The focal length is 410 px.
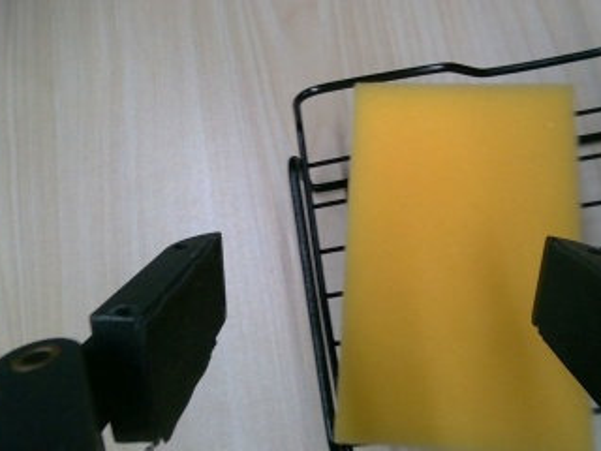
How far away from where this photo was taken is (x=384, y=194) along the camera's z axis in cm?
13.1

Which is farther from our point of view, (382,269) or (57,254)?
(57,254)

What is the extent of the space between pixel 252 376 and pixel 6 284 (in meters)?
0.137

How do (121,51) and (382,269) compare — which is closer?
(382,269)

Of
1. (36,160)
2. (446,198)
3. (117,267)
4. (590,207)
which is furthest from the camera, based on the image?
(36,160)

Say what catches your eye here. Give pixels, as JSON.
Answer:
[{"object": "yellow sponge", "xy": [459, 262]}]

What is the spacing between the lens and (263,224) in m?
0.201

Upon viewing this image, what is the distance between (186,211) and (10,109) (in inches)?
4.90

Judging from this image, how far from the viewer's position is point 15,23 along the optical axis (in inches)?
10.07

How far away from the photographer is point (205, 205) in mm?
209

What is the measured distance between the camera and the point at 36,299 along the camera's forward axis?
0.710 feet

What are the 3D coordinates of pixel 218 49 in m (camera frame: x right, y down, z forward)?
(-0.044, -0.095, 0.226)

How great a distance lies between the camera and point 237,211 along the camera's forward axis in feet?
0.672

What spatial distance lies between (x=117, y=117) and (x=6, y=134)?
65 millimetres

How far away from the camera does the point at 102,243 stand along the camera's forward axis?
0.216 meters

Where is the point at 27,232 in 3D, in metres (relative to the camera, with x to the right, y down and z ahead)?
(-0.141, 0.003, 0.225)

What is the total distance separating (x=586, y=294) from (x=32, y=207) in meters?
0.250

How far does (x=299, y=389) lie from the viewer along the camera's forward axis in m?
0.182
